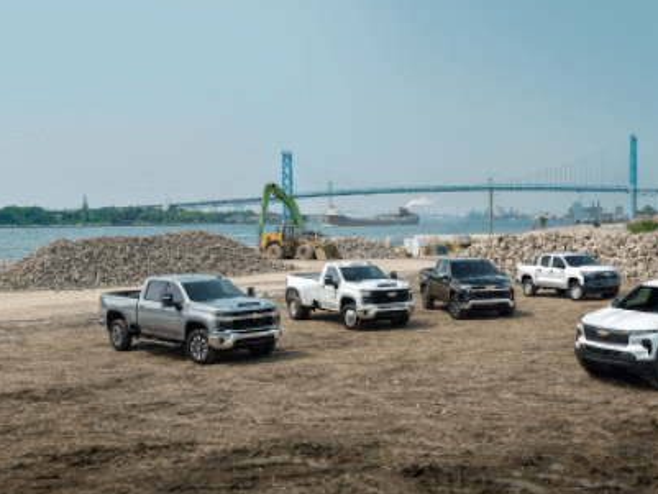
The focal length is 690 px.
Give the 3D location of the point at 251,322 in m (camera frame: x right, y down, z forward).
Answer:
(-1.66, 1.70, 16.02)

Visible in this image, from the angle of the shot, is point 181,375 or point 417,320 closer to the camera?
point 181,375

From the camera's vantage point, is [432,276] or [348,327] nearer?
[348,327]

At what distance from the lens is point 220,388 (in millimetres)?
13500

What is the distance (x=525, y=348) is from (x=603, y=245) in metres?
27.0

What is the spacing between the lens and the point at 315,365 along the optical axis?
15.4 metres

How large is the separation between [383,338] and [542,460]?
1037 centimetres

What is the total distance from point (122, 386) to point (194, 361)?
8.01 feet

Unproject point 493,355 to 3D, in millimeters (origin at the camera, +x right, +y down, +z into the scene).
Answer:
(3772, 2501, 15550)

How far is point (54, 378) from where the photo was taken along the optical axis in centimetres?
1505

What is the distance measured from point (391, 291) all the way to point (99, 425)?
1067cm

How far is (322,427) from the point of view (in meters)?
10.4

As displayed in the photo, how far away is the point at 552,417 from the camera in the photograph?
10238mm

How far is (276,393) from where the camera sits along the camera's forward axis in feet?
42.2

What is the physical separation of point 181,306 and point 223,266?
30780mm

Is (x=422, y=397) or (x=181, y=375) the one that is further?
(x=181, y=375)

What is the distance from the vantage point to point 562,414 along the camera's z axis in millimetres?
10408

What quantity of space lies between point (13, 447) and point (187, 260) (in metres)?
36.9

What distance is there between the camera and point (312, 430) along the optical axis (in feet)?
33.6

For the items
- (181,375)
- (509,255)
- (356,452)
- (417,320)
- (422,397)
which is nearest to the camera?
(356,452)

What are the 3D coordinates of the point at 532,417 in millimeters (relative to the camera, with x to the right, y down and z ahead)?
(3119, 2631, 10288)

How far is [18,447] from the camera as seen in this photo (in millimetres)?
10266

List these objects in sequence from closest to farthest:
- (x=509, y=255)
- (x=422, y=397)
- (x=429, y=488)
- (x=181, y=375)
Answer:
(x=429, y=488), (x=422, y=397), (x=181, y=375), (x=509, y=255)
